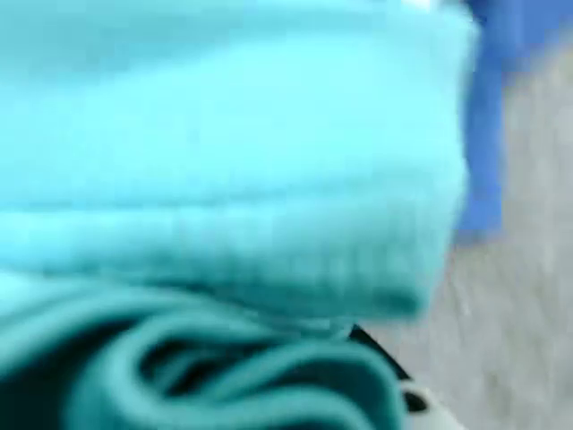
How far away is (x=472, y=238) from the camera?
0.137 meters

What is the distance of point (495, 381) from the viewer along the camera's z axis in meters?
0.144

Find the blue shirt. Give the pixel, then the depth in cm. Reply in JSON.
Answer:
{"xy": [485, 134], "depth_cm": 14.4}

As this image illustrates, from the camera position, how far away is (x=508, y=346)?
0.141 meters

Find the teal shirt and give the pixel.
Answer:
(225, 178)

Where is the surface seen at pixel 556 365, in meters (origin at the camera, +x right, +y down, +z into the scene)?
(0.099, 0.055, 0.143)

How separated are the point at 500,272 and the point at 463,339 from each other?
0.026 m

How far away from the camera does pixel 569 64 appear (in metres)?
0.141

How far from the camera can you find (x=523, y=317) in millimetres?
140

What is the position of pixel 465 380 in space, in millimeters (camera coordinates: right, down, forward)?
(66, 60, 143)

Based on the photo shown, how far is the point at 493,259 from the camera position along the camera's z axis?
138 mm

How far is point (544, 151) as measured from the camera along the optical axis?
0.145 meters

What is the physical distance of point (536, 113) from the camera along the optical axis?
0.145 meters

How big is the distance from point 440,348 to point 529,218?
5.4 centimetres

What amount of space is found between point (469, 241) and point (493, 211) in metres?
0.015
